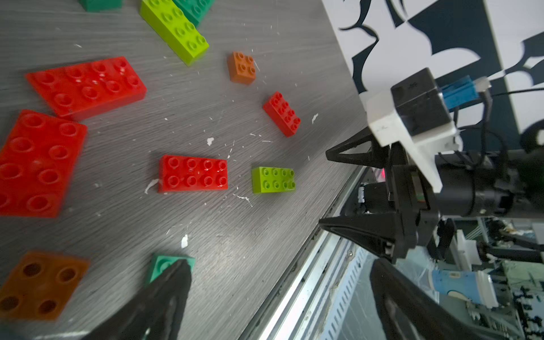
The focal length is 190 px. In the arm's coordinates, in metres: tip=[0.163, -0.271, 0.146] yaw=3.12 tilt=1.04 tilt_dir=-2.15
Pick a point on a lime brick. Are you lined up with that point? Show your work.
Lime brick: at (161, 13)
Spot straight below the gripper: (187, 255)
Error right in the image ≈ -0.069 m
Error up in the image ≈ 0.228 m
Image right, in the arm's axes = (cos(yaw), sin(yaw)) = (cos(3.12), sin(3.12)) = (-1.000, 0.022)
Image up, in the arm's axes = (-sin(yaw), cos(yaw)) = (-0.022, -1.000)
Move = error right · image right + error up · image up = -0.069 · (-1.000, 0.022) + 0.228 · (-0.022, -1.000) = (0.064, -0.230) m
Target = tip + move = (0.163, -0.271) + (0.064, -0.230) = (0.227, -0.501) m
Distance to move = √(0.064² + (-0.230)²) = 0.239 m
Lined up (within 0.02 m)? 0.239 ≥ 0.02, so no
